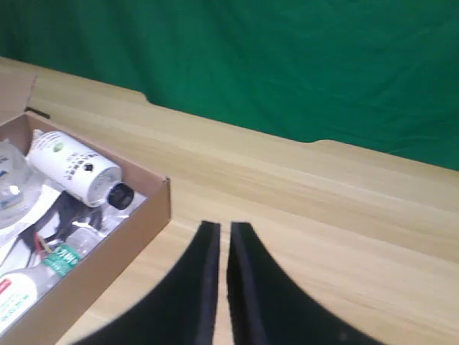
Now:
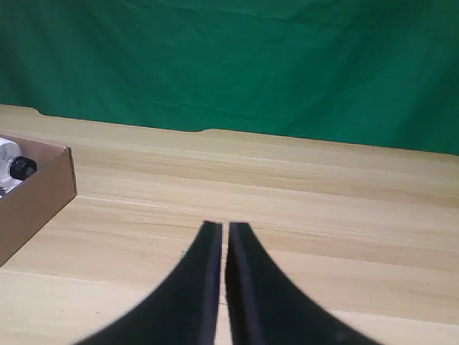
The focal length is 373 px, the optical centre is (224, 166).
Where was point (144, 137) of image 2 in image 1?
[248, 146]
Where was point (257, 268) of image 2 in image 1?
on the gripper
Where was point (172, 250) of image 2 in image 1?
hidden
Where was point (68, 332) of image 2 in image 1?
out of view
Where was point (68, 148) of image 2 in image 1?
[167, 180]
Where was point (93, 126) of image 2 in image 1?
[197, 125]
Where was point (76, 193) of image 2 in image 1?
[171, 219]
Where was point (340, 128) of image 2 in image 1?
out of view
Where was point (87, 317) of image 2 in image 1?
out of view
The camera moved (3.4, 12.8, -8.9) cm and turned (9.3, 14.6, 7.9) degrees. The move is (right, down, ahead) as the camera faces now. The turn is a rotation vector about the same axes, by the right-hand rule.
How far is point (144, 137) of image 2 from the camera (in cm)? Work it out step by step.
In image 1: (248, 146)
Lens distortion: small
Without the rotation = (248, 146) rotated by (-9.3, -14.6, -7.9) degrees = (153, 211)
Parallax in y = 211 − 137 = 74 px
Pixels from centre = 211 − 166 = 45 px
Depth = (focal length × move down − pixels from centre × move ahead) ÷ parallax = (373 × 12.8 − 45 × (-8.9)) ÷ 74 = (4774.4 − (-400.5)) ÷ 74 = 5174.9 ÷ 74 = 69.9 cm
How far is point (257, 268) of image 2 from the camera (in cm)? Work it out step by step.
In image 1: it moves with the camera, so can't triangulate
Depth ≈ 8.9 cm
